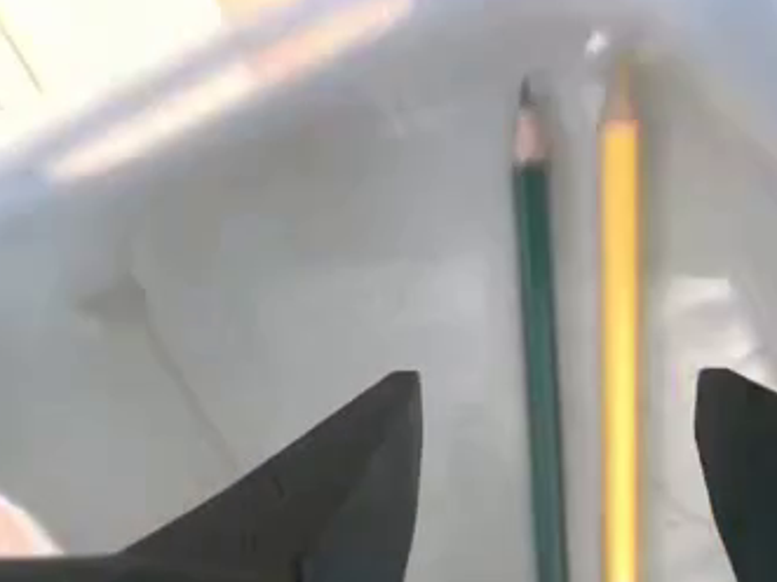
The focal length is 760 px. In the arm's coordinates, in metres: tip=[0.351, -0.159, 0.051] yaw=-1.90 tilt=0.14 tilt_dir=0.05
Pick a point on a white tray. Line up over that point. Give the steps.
White tray: at (203, 144)
Spot straight below the gripper: (548, 286)
Error right in the image ≈ -0.074 m
Error up in the image ≈ 0.032 m
Image right, in the arm's axes = (cos(yaw), sin(yaw)) = (cos(-1.90), sin(-1.90)) = (-0.323, -0.946)
Image up, in the arm's axes = (-sin(yaw), cos(yaw)) = (0.946, -0.323)
Move = error right × image right + error up × image up = -0.074 × (-0.323, -0.946) + 0.032 × (0.946, -0.323) = (0.054, 0.060) m
Goal = tip + move = (0.351, -0.159) + (0.054, 0.060) = (0.405, -0.099) m
Length of the move = √(0.054² + 0.060²) = 0.081 m
Already lined up (within 0.02 m)? 0.081 ≥ 0.02, so no
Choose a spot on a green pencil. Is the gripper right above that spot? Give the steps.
Green pencil: at (538, 423)
Spot straight below the gripper: (548, 286)
Error right in the image ≈ -0.002 m
Error up in the image ≈ -0.032 m
Image right, in the arm's axes = (cos(yaw), sin(yaw)) = (cos(-1.90), sin(-1.90)) = (-0.323, -0.946)
Image up, in the arm's axes = (-sin(yaw), cos(yaw)) = (0.946, -0.323)
Move = error right × image right + error up × image up = -0.002 × (-0.323, -0.946) + (-0.032) × (0.946, -0.323) = (-0.030, 0.012) m
Goal = tip + move = (0.351, -0.159) + (-0.030, 0.012) = (0.321, -0.147) m
Length of the move = √((-0.030)² + 0.012²) = 0.032 m
Lined up (within 0.02 m)? 0.032 ≥ 0.02, so no
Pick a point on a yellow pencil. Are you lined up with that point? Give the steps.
Yellow pencil: at (620, 379)
Spot straight below the gripper: (548, 286)
Error right in the image ≈ 0.017 m
Error up in the image ≈ -0.021 m
Image right, in the arm's axes = (cos(yaw), sin(yaw)) = (cos(-1.90), sin(-1.90)) = (-0.323, -0.946)
Image up, in the arm's axes = (-sin(yaw), cos(yaw)) = (0.946, -0.323)
Move = error right × image right + error up × image up = 0.017 × (-0.323, -0.946) + (-0.021) × (0.946, -0.323) = (-0.025, -0.009) m
Goal = tip + move = (0.351, -0.159) + (-0.025, -0.009) = (0.326, -0.168) m
Length of the move = √((-0.025)² + (-0.009)²) = 0.027 m
Lined up (within 0.02 m)? 0.027 ≥ 0.02, so no
